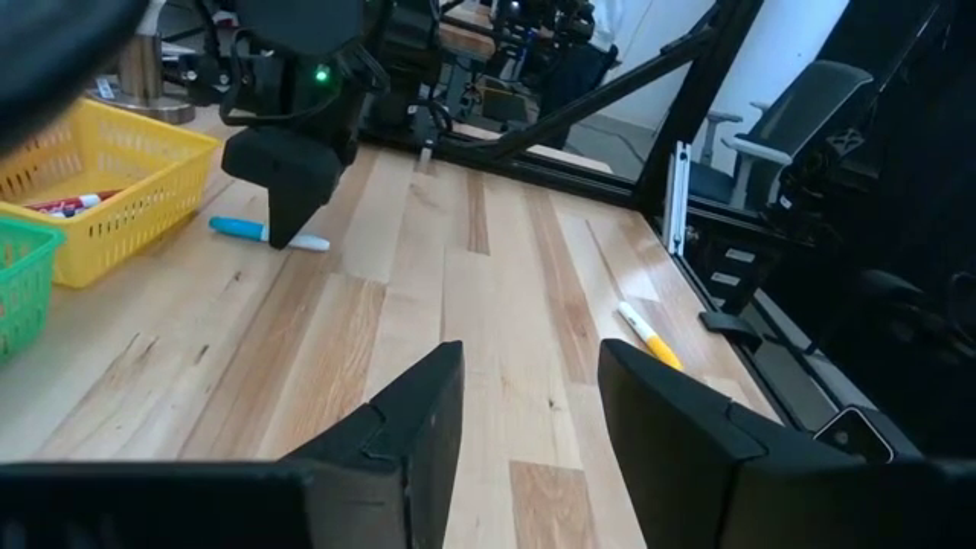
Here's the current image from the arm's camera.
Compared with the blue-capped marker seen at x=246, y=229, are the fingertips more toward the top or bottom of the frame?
bottom
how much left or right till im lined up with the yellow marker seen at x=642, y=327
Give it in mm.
119 millimetres to the right
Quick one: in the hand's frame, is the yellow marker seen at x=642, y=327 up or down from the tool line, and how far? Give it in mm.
129 millimetres down
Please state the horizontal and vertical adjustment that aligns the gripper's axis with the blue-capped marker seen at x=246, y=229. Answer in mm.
200 millimetres to the left, 38 millimetres down
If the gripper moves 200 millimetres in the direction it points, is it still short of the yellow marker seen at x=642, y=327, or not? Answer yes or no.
yes
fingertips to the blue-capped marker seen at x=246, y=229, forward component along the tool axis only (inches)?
approx. 10.7 inches
